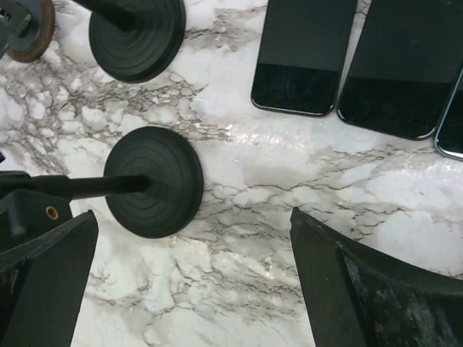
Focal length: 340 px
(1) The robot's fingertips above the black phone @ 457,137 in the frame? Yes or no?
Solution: No.
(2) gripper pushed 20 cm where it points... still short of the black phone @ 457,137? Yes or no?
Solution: No.
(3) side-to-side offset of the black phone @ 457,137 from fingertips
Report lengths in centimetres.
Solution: 18 cm to the right, more or less.
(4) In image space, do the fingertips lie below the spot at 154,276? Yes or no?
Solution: No.
